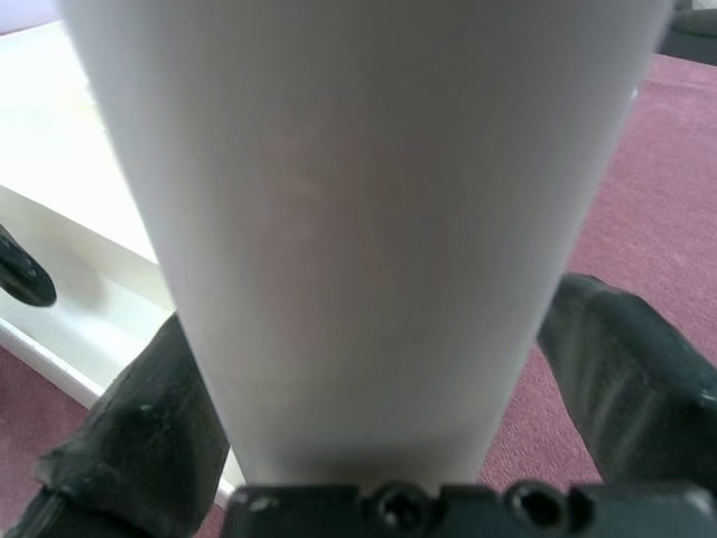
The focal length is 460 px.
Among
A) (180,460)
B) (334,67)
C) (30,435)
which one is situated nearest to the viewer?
(334,67)

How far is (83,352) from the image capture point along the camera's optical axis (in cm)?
23.1

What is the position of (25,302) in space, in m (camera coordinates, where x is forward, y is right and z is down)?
(0.217, -0.160, 0.018)

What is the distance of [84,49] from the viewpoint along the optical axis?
0.048 m

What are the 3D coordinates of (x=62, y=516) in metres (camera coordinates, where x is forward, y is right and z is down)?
(0.053, -0.035, 0.029)

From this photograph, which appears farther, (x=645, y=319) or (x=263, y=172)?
(x=645, y=319)

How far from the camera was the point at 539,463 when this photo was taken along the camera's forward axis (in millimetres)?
189

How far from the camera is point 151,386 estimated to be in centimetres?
6.3

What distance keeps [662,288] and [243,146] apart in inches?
11.98

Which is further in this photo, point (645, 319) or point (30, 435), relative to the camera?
point (30, 435)

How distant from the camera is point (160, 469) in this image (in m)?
0.061

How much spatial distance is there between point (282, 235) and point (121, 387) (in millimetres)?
35

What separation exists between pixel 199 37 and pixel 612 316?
0.069 metres

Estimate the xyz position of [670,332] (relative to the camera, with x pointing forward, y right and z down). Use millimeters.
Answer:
(68, 46, 10)

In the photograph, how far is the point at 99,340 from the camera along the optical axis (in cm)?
23.6

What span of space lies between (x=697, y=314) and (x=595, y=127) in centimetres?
27.5

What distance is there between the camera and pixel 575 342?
0.256 feet

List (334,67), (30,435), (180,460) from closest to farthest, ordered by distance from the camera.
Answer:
(334,67) < (180,460) < (30,435)

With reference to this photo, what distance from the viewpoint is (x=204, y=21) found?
0.041m

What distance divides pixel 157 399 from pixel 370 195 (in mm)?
41

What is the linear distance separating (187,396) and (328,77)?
48 millimetres

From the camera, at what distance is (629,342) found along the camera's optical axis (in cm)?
6.8

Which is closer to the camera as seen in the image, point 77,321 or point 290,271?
point 290,271
